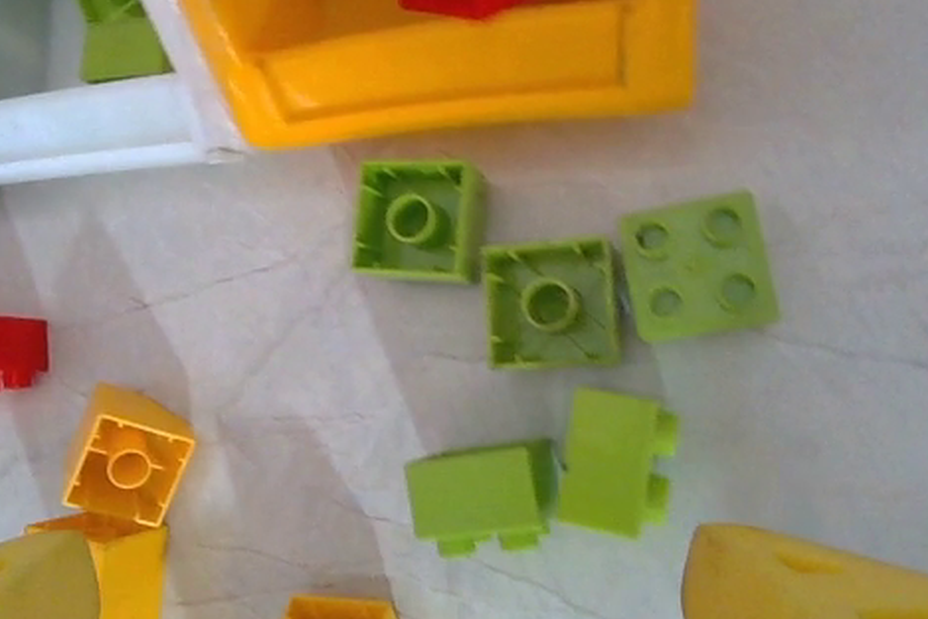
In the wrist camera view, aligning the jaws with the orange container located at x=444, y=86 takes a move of 1.5 cm right and 2.9 cm up.
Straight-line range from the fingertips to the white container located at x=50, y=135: 20.1 cm.
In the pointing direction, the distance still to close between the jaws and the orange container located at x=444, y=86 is 12.9 cm.
